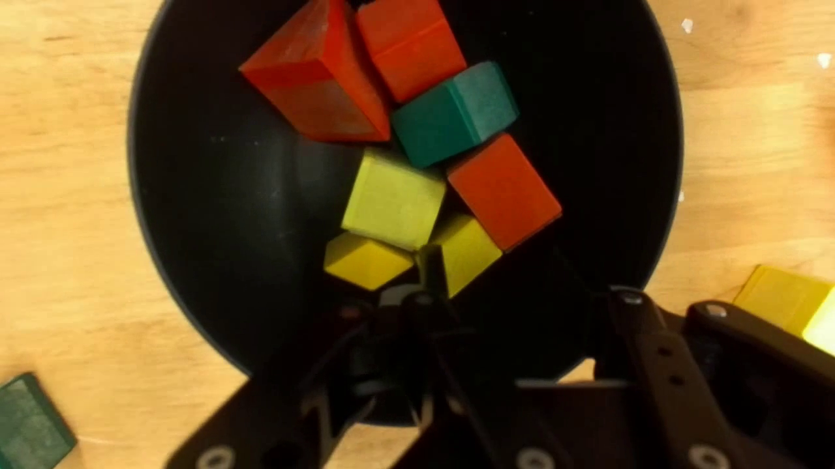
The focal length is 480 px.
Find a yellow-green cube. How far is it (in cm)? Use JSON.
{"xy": [394, 198], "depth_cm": 17.9}
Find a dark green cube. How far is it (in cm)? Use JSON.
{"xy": [457, 114], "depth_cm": 16.1}
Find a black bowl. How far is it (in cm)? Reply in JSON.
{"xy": [216, 261], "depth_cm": 16.1}
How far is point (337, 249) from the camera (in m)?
0.192
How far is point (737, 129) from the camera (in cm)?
22.7
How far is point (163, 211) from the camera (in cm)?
14.3
